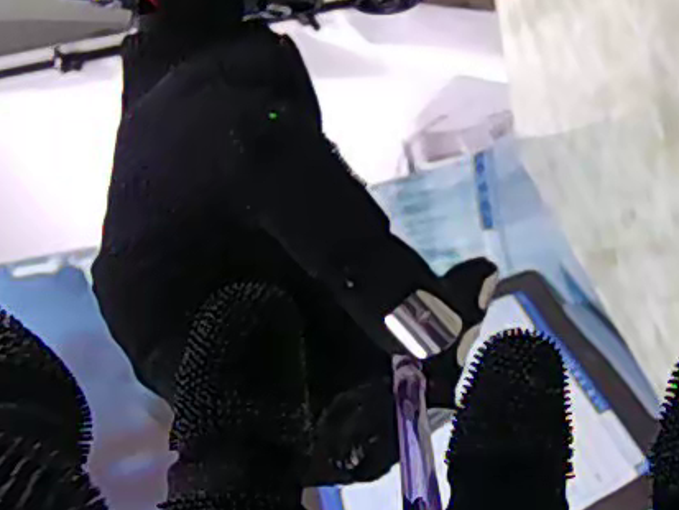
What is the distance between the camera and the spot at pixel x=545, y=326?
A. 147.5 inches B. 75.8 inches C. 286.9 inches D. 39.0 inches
D.
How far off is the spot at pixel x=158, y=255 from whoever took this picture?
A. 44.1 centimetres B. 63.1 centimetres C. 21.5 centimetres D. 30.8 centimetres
C.
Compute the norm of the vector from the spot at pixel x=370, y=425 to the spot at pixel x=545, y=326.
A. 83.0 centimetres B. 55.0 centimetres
A.
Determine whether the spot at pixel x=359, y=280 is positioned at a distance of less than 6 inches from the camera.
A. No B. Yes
A.
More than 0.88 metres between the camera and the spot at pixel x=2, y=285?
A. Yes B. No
A.
